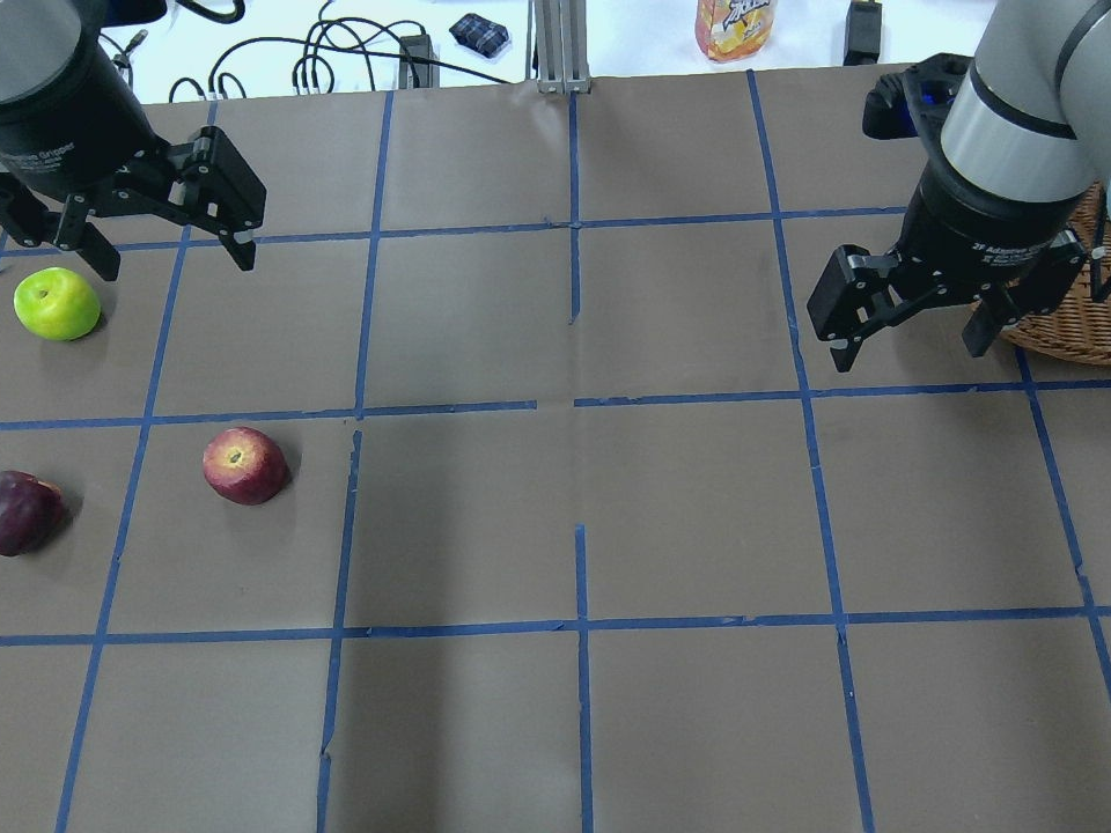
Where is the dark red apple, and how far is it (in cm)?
(13, 513), 79.8 cm
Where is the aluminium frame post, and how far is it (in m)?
(559, 26), 0.975 m
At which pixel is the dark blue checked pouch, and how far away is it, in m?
(484, 36), 1.208 m
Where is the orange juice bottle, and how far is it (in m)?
(723, 28), 1.141 m
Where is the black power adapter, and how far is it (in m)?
(861, 28), 1.158 m
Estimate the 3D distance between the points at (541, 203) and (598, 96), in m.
0.185
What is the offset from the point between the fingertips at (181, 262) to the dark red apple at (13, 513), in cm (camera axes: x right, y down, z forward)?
-28.8, 19.8, 26.1
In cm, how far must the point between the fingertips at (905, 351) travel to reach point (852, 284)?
11.8
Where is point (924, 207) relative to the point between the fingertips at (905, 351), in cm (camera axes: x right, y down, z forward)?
-4.4, -6.6, -12.5
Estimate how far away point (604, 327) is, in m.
0.918
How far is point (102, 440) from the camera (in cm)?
90.0
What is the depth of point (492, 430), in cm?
87.4
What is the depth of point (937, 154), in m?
0.405
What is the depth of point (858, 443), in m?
0.848
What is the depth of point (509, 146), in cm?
103.8
